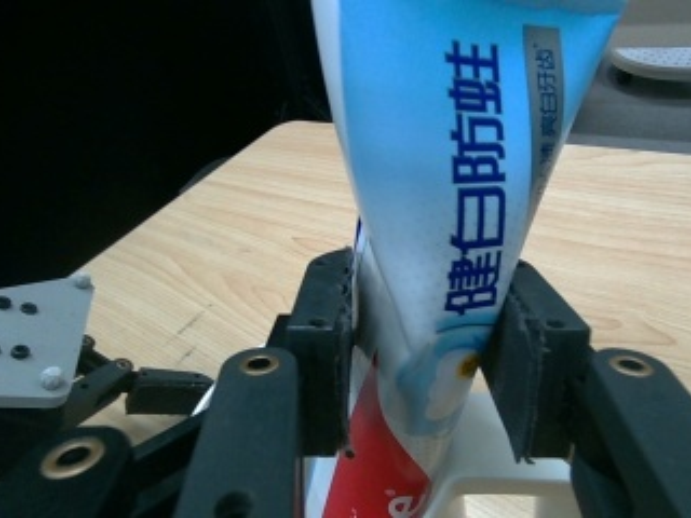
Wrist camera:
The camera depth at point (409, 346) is 81 millimeters.
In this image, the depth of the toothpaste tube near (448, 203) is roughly 72 millimeters.
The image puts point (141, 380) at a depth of 232 millimeters.
